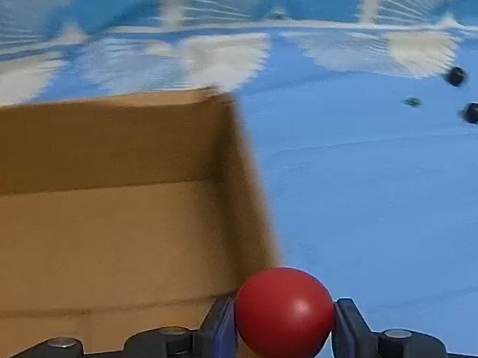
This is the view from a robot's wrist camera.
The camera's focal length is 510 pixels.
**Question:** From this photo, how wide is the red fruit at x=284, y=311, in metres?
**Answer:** ~0.029 metres.

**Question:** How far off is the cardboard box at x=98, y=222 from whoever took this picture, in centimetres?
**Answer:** ~43.2 centimetres.

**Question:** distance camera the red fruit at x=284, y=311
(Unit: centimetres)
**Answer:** ~13.7 centimetres.

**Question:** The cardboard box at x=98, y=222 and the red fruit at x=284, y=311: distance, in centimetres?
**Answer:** ~33.9 centimetres.

